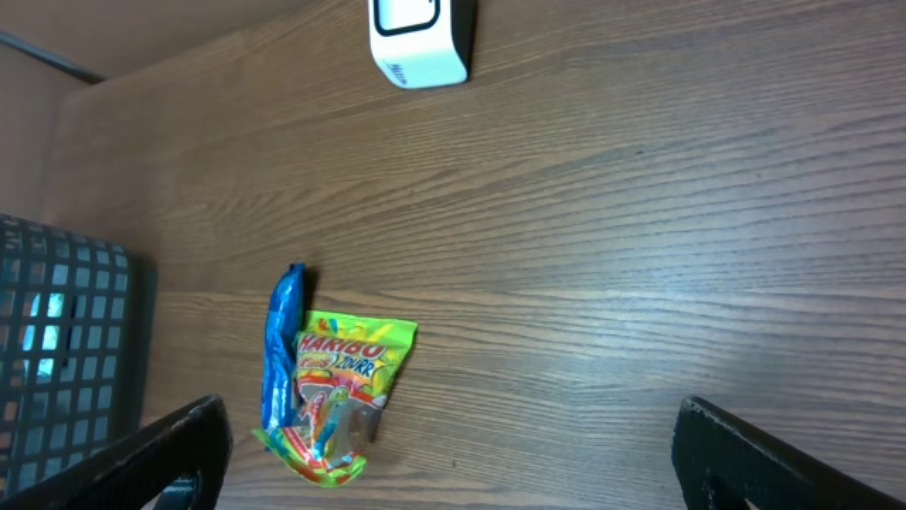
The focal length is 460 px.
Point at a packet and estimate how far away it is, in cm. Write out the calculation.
Position in the image: (350, 347)
Edges: (300, 473), (359, 318)
Span in the image = sqrt((359 - 300)^2 + (473 - 318)^2) = 166 px
True span: about 15.0 cm
Depth = focal length * true span / span in the image = 460 * 15.0 / 166 = 41.6 cm
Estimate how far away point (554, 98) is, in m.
0.42
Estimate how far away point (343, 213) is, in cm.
51.0
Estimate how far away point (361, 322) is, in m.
0.47
